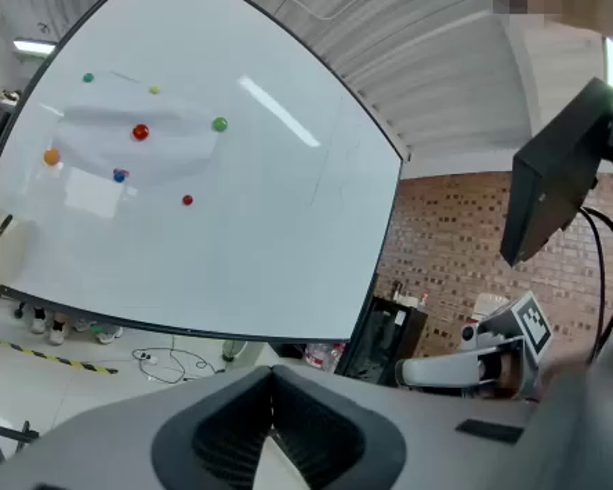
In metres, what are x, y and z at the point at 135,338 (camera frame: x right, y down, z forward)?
(-1.558, 0.869, 1.432)

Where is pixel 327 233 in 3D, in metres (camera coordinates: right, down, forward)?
(0.085, -0.044, 0.828)

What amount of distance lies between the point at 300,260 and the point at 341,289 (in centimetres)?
31.1

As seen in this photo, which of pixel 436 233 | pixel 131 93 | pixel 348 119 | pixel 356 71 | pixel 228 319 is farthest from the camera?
pixel 436 233

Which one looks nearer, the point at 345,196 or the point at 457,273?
the point at 345,196

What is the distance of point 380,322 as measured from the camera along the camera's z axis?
79.16 inches

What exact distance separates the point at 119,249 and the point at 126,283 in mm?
91

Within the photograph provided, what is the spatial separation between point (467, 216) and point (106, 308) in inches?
112.09

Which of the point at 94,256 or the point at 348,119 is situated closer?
the point at 94,256

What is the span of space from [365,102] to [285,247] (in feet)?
8.499

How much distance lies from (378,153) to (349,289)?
680mm

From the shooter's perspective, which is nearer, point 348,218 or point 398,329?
point 348,218

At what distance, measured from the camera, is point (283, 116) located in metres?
0.626

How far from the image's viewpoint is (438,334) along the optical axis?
193.6cm

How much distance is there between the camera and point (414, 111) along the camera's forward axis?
2.207 meters

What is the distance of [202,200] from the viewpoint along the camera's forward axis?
50.6cm

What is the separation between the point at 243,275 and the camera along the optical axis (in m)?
0.623

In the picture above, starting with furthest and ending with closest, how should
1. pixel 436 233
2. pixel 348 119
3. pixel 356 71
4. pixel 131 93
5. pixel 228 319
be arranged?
pixel 436 233
pixel 356 71
pixel 348 119
pixel 228 319
pixel 131 93

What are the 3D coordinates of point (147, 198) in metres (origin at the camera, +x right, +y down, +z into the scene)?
(-0.380, -0.121, 0.412)

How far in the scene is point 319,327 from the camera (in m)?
0.916

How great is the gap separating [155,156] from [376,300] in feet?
7.190

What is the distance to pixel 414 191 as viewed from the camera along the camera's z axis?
8.669ft

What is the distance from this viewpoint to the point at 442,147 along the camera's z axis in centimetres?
257.3
